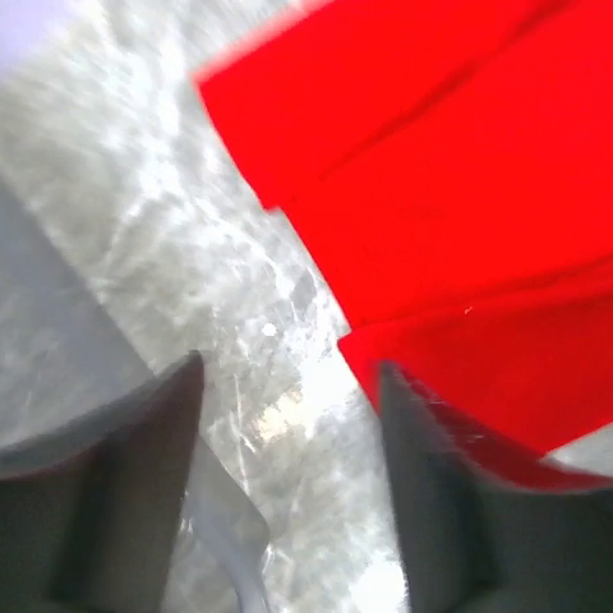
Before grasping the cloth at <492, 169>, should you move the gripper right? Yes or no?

yes

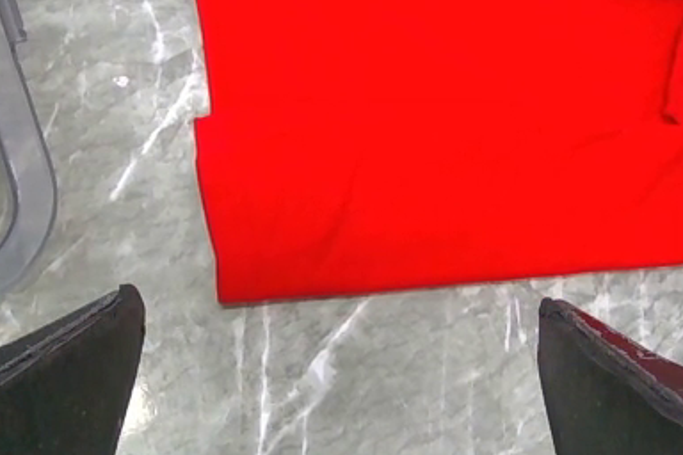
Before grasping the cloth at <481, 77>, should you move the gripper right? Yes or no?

yes

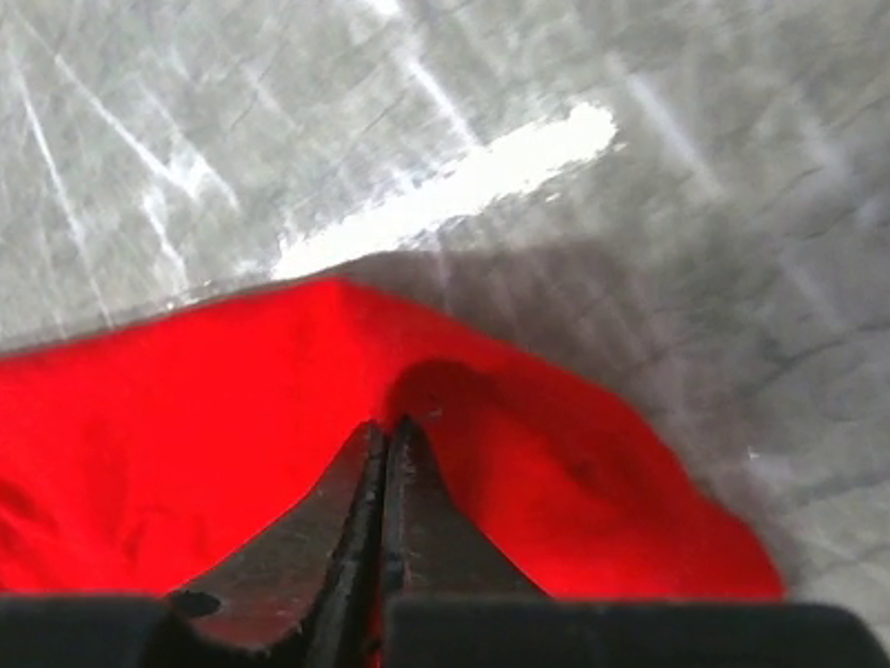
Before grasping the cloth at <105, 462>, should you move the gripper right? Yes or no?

no

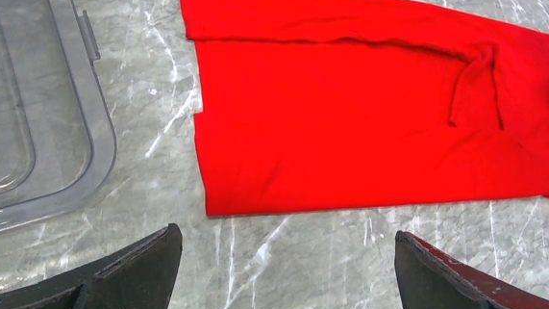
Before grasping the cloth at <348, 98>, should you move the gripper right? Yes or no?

yes

